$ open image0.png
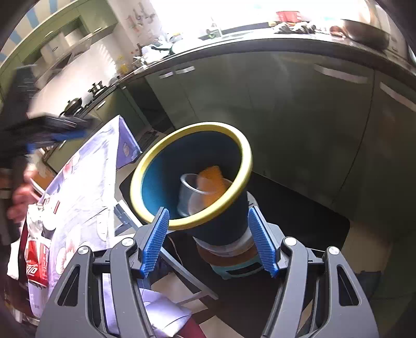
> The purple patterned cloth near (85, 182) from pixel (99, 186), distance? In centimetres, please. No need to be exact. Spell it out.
nine centimetres
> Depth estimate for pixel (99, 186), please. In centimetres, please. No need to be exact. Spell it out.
twenty-five centimetres
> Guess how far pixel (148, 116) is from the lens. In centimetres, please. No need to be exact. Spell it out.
one hundred fifty-two centimetres
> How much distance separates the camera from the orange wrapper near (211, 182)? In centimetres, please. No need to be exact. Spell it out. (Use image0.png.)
thirty-eight centimetres
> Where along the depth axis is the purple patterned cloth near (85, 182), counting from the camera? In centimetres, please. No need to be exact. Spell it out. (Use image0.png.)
twenty-nine centimetres
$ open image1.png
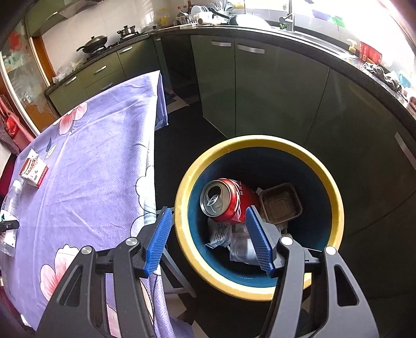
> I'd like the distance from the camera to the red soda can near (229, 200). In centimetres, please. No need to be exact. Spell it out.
twenty-three centimetres
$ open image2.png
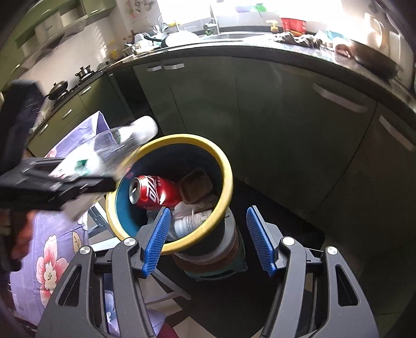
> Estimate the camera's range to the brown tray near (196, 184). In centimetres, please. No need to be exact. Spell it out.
thirty-six centimetres
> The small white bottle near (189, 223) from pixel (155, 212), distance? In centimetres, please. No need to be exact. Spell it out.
ten centimetres
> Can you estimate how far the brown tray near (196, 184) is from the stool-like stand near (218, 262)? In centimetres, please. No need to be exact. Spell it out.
twenty-nine centimetres
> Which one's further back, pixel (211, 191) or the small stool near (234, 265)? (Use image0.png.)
the small stool near (234, 265)
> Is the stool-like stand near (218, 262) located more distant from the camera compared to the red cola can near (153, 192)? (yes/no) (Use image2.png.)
yes
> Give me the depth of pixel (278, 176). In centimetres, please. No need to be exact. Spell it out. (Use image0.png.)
seventy-six centimetres
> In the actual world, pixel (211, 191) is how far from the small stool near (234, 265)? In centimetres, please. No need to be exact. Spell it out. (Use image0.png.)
twenty-seven centimetres
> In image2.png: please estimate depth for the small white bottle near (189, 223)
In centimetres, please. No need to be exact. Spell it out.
thirty centimetres
